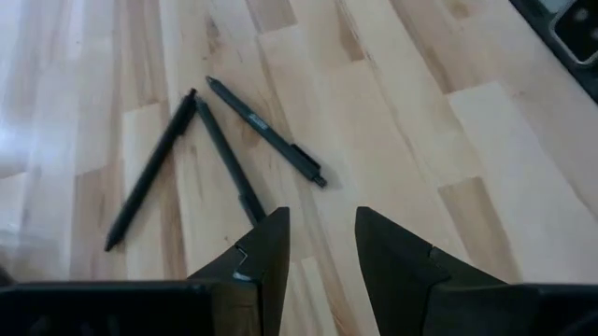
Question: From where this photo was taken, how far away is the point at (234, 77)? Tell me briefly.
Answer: The camera is separated from the point at (234, 77) by 27.4 centimetres.

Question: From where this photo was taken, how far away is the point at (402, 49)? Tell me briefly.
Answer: Along the camera's viewing axis, the point at (402, 49) is 26.3 centimetres out.

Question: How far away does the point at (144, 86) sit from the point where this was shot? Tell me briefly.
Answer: The camera is separated from the point at (144, 86) by 28.4 centimetres.

